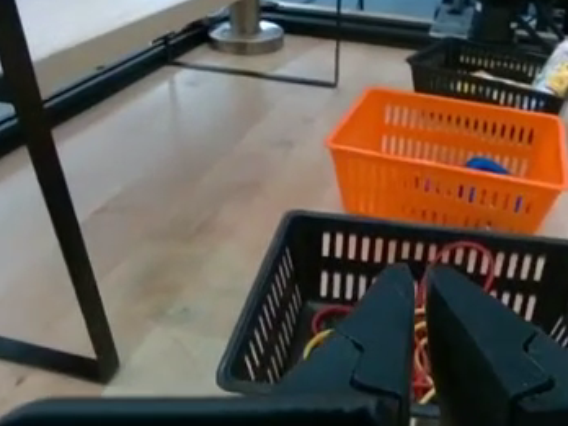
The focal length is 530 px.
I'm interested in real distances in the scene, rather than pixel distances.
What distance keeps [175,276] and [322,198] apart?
123 mm

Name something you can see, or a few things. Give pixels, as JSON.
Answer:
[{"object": "mesh tray", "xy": [297, 283]}]

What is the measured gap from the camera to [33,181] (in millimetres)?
423

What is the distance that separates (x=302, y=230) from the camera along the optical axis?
0.914 ft

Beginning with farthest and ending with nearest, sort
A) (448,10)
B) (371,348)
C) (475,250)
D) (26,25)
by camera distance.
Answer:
(448,10) → (475,250) → (26,25) → (371,348)

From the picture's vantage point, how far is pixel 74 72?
0.211 m

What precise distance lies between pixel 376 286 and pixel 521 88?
1.328ft

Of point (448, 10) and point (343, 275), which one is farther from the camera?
point (448, 10)

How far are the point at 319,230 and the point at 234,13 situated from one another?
47.9 centimetres

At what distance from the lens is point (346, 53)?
26.79 inches

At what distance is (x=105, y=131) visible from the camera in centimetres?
49.1

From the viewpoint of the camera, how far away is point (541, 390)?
56 mm

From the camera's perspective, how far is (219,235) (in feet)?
1.181

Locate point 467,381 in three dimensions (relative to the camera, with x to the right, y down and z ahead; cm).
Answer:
(2.6, 2.4, 7.4)

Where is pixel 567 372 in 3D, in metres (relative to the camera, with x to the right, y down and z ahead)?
(0.033, 0.019, 0.059)

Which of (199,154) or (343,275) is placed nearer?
(343,275)

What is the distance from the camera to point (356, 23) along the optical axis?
74.2cm

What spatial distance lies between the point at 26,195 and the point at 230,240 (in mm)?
160
